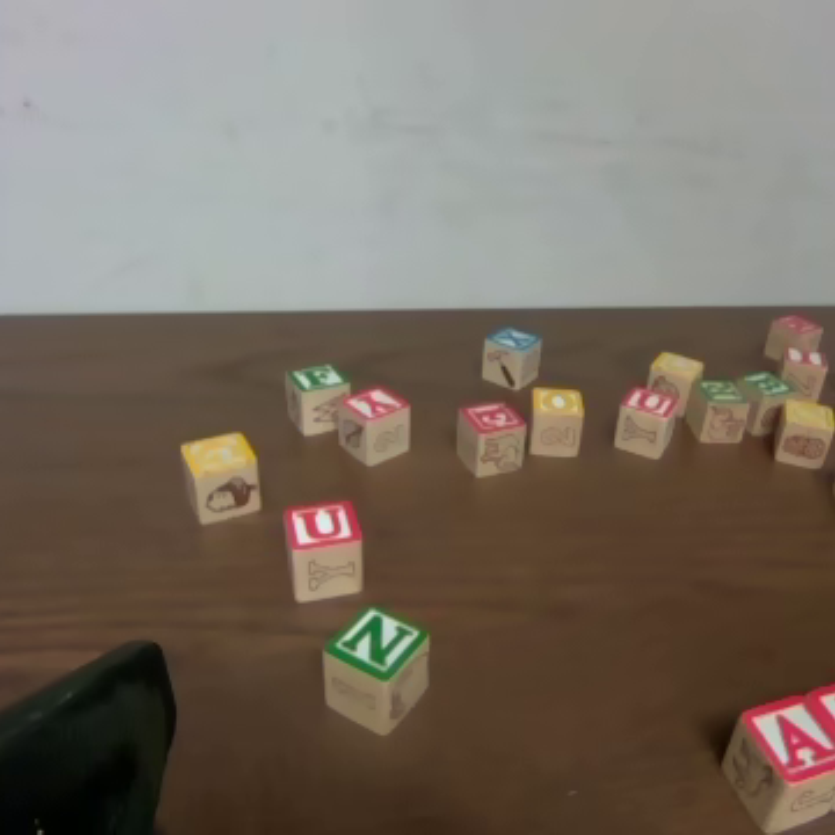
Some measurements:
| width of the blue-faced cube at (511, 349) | 4 cm |
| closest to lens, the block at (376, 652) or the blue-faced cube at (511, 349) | the block |
